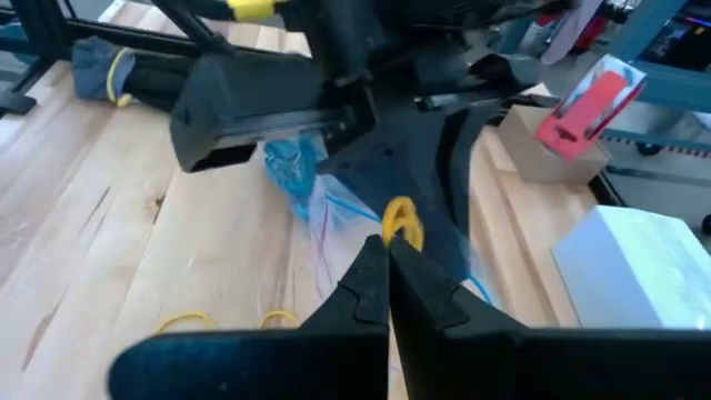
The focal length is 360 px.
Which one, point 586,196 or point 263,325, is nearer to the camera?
point 263,325

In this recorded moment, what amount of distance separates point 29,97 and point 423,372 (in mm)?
513

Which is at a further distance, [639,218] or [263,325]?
[639,218]

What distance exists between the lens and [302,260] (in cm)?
34.2

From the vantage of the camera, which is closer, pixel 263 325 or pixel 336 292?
pixel 336 292

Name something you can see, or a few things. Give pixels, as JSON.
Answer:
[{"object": "yellow rubber band", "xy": [400, 220]}]

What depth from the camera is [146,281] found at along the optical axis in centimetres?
29.9

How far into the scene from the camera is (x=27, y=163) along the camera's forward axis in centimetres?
34.7

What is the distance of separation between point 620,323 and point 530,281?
0.084 m

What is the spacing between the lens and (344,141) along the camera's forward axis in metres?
0.142

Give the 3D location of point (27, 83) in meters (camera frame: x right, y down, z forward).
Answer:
(-0.375, -0.131, 0.412)

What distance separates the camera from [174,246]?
0.325 m

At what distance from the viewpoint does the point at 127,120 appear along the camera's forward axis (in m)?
0.408

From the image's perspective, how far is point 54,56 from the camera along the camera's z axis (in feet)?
1.458

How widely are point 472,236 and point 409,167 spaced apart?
29.0 cm

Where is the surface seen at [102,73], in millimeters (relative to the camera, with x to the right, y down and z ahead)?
(-281, -139, 400)

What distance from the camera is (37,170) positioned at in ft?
1.128

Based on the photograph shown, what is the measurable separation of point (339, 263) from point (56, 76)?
409mm
